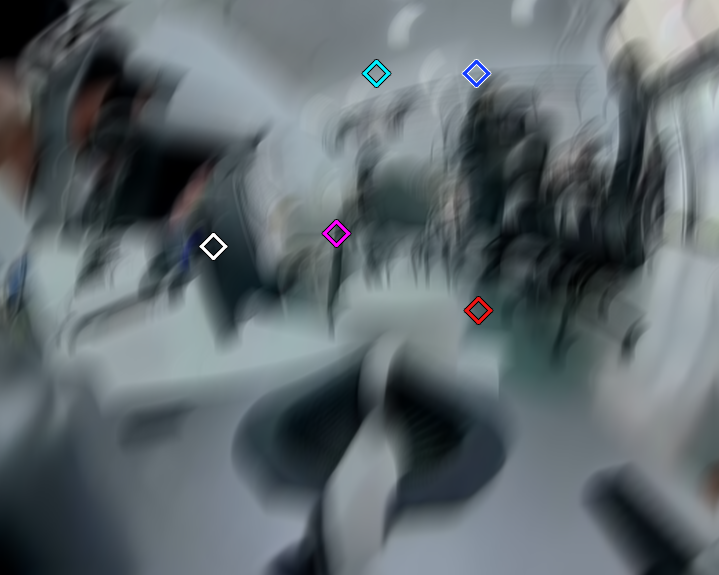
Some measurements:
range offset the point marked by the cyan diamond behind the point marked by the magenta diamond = 3.401 meters
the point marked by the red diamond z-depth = 1.045 meters
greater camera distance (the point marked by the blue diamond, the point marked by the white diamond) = The point marked by the blue diamond
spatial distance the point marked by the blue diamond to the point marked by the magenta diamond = 6.552 meters
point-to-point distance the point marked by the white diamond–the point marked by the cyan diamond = 7.365 meters
